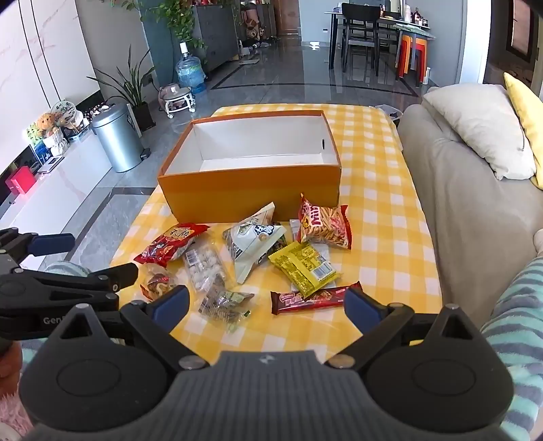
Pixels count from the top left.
What's the depth of the yellow pack in this frame (mm)?
348 millimeters
Find a red chip bag. Give the pixel, then the depth in mm.
(x=170, y=243), 394 millimeters
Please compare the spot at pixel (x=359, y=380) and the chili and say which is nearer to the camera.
I can't find the chili in this picture.
Please report the distance between the lens and the spot at pixel (x=99, y=332). (in mm)
60 millimeters
Locate a dark red bar with one point.
(x=312, y=299)
